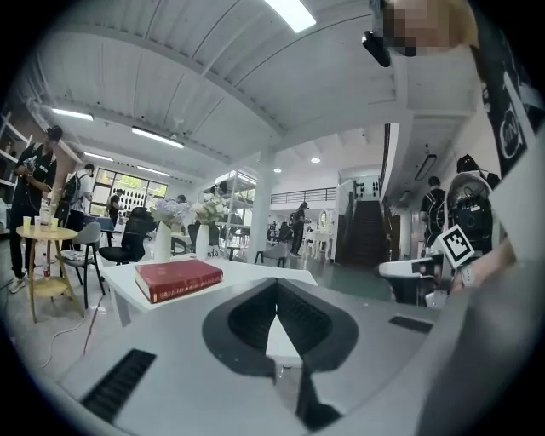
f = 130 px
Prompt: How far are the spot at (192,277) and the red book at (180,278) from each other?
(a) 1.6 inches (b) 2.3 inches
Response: a

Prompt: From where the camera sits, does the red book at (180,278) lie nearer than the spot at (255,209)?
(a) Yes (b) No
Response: a

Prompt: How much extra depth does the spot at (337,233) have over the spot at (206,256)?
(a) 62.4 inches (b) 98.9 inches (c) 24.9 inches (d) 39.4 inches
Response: b

